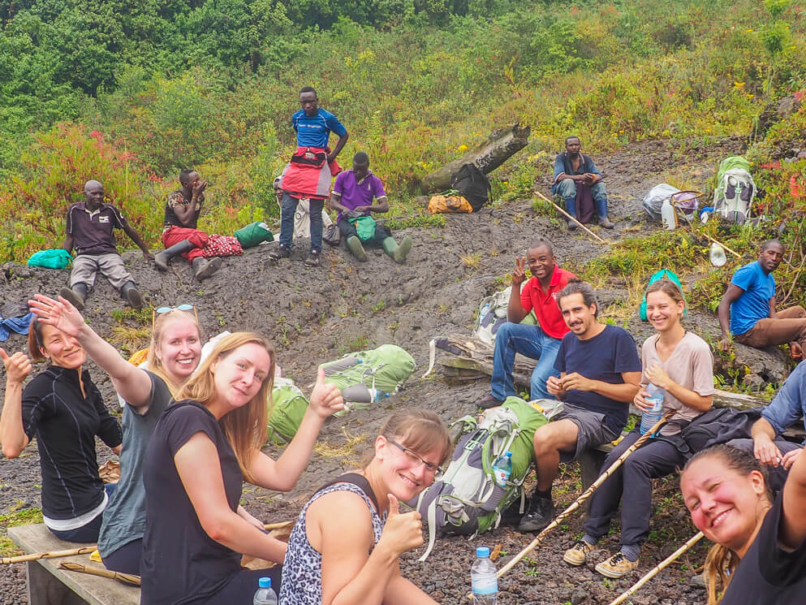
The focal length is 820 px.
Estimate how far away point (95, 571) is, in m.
3.80
